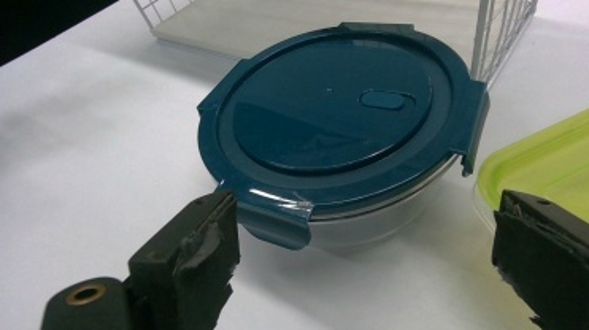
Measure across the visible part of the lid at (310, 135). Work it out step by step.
Actual span ≈ 13.9 cm
Opposite edges: (217, 177), (465, 67)
Span in pixels = sqrt((465 - 217)^2 + (177 - 67)^2) = 271 px
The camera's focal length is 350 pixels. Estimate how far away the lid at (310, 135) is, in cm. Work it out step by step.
Depth = focal length * actual span / span in pixels = 350 * 13.9 / 271 = 18.0 cm
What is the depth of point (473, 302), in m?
0.18
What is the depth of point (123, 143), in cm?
31.1
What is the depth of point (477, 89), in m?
0.17
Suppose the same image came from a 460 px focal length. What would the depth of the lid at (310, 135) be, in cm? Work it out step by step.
Depth = focal length * actual span / span in pixels = 460 * 13.9 / 271 = 23.6 cm
